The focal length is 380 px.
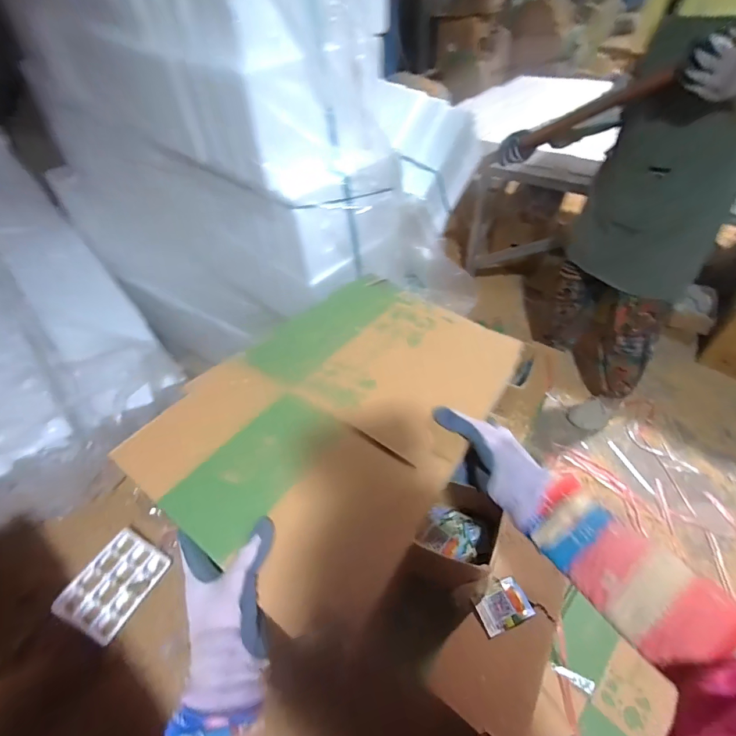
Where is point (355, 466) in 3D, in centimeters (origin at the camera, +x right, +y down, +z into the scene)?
(-1.3, 10.6, 41.1)

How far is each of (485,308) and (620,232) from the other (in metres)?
0.727

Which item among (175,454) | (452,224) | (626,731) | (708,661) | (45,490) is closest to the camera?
(708,661)

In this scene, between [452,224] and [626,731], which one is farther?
[452,224]

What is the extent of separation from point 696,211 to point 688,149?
174mm

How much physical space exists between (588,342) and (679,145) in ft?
2.465

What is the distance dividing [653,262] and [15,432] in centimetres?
215.0

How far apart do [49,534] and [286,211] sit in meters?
1.332

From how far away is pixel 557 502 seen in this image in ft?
1.141

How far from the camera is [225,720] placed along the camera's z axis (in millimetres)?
259

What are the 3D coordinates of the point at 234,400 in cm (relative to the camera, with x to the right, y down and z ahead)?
(-17.3, 4.2, 49.6)

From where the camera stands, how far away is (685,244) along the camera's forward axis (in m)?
1.115

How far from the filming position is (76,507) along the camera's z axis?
1.295 m

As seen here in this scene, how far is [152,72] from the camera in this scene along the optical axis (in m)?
0.724

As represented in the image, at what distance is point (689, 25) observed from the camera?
77.2 centimetres

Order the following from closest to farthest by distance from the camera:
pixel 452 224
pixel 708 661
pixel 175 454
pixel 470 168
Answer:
pixel 708 661 < pixel 175 454 < pixel 470 168 < pixel 452 224

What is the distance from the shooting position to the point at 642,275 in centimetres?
128.3

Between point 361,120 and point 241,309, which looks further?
point 241,309

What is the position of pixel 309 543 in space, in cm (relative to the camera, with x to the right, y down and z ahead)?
(-5.5, 16.5, 36.1)

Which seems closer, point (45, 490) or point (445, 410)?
point (445, 410)

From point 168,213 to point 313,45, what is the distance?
0.783 metres

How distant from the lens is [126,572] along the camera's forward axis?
1.140 metres

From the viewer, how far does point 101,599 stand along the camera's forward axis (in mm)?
1085
